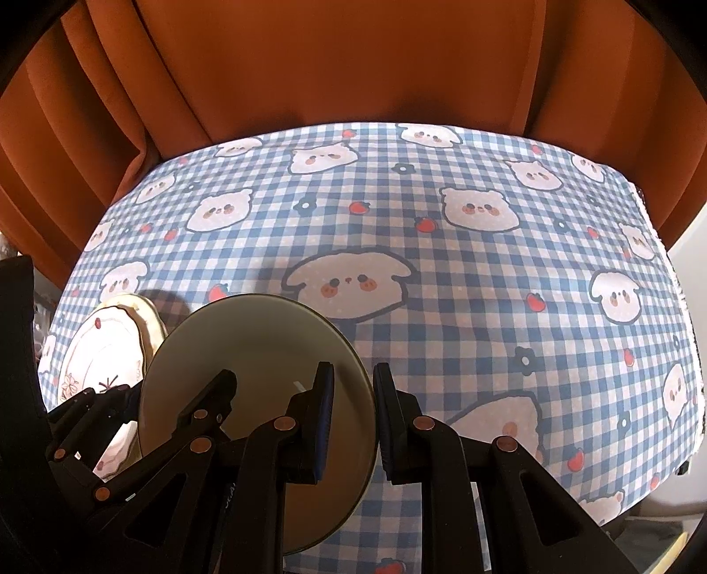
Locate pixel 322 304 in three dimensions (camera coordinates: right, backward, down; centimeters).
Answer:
(-2.6, -24.6, 0.2)

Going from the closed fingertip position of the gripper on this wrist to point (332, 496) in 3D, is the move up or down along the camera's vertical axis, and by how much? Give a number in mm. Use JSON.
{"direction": "down", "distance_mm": 47}

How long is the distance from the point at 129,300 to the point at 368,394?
269 millimetres

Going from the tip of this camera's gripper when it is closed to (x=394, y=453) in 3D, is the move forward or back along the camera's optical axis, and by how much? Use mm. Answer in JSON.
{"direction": "back", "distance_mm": 61}

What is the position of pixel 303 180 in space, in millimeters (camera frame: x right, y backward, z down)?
(-65, -337, -165)

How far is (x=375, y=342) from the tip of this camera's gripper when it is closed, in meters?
0.098

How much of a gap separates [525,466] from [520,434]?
6.53 inches

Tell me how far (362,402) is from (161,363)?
4.23 inches

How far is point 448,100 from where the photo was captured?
34.1 centimetres

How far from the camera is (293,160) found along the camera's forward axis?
1.196ft

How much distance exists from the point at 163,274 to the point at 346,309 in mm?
240

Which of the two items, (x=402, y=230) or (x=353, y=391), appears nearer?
(x=353, y=391)

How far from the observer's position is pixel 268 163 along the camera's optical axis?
14.57 inches

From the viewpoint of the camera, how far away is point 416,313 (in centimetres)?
23.4

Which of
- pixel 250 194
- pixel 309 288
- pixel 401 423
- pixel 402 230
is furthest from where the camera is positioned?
pixel 250 194

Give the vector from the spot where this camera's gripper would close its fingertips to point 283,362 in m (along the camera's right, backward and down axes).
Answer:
(-0.036, -0.003, -0.006)

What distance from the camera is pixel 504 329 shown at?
22.0 cm

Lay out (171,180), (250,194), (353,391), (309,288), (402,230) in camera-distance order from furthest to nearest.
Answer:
(171,180), (250,194), (402,230), (309,288), (353,391)

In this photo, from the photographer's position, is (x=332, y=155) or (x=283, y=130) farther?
(x=283, y=130)

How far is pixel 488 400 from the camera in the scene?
0.193 metres

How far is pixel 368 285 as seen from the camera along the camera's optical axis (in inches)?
9.87

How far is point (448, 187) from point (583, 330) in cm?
23.7

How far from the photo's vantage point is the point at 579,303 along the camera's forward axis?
0.223 meters

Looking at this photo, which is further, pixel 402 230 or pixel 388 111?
pixel 388 111

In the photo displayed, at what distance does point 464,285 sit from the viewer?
0.244 meters

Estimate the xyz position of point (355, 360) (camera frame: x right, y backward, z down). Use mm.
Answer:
(2, -107, 23)

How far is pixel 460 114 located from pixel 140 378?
0.564m
